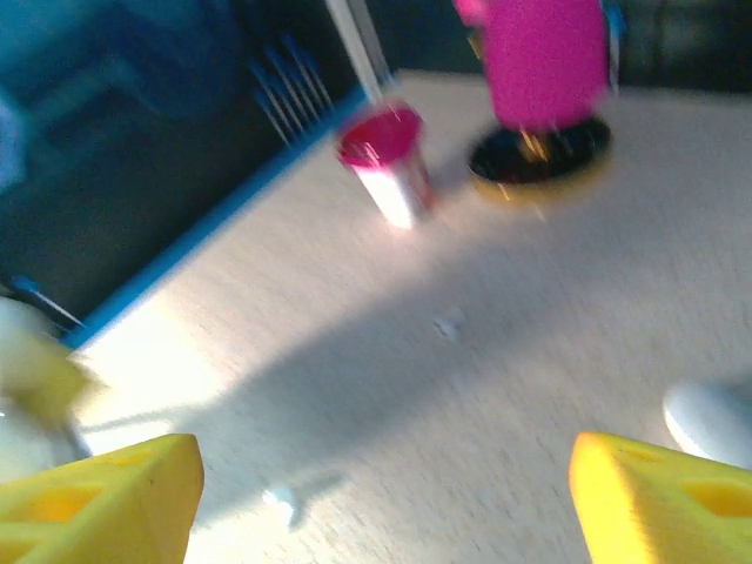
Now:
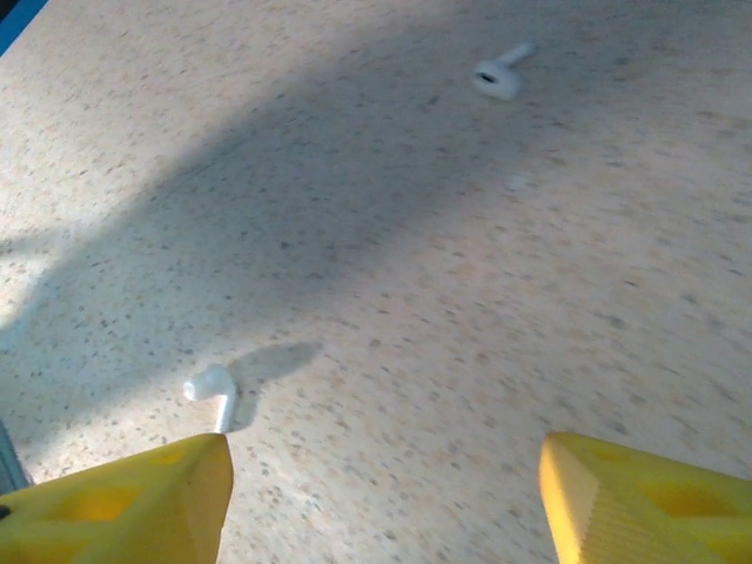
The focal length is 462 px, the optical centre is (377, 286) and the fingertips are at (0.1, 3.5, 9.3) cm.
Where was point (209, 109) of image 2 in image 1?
[285, 335]
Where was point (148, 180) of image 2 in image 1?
[245, 376]
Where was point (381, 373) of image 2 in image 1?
[382, 489]
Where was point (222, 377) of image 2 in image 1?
[286, 496]
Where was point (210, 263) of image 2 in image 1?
[282, 426]
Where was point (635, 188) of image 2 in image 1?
[517, 388]
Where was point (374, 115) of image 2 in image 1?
[381, 343]
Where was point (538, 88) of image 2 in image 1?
[465, 331]
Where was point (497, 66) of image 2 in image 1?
[442, 320]
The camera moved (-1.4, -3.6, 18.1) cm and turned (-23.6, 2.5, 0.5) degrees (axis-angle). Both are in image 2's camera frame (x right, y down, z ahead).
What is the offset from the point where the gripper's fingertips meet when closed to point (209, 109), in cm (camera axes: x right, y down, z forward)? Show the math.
Match in image 1: (285, 335)
Lens distortion: small
Corrected for the turn = (285, 335) rotated by (23.6, -2.5, -0.5) degrees = (259, 140)
Parallax in x = 259 - 209 = 50 px
Pixels from centre = 259 - 377 = -118 px
Depth = (focal length × move right - pixels from centre × move ahead) / parallax = (462 × (-1.4) - (-118) × 18.1) / 50 = (-646.8 - (-2135.8)) / 50 = 1489 / 50 = 29.8 cm
Right of the camera = (x - centre x) × depth / focal length = (209 - 377) × 29.8 / 462 = -10.8 cm
Down from the camera = (y - centre y) × depth / focal length = (109 - 286) × 29.8 / 462 = -11.4 cm
From the fingertips = (right, down, depth) - fingertips = (-10.8, -11.4, 29.8) - (0.1, 3.5, 9.3) = (-10.9, -14.9, 20.5) cm
If I closed now, would that point be between the fingertips? no
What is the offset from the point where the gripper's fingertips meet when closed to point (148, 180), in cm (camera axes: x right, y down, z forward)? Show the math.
Match in image 1: (245, 376)
Lens distortion: small
Corrected for the turn = (245, 376) rotated by (23.6, -2.5, -0.5) degrees = (222, 184)
Parallax in x = 222 - 148 = 74 px
Pixels from centre = 222 - 377 = -155 px
Depth = (focal length × move right - pixels from centre × move ahead) / parallax = (462 × (-1.4) - (-155) × 18.1) / 74 = (-646.8 - (-2805.5)) / 74 = 2158.7 / 74 = 29.2 cm
Right of the camera ≈ -14.6 cm
Down from the camera ≈ -6.8 cm
From the fingertips = (right, down, depth) - fingertips = (-14.6, -6.8, 29.2) - (0.1, 3.5, 9.3) = (-14.7, -10.3, 19.9) cm
If I closed now, would that point be between the fingertips? no
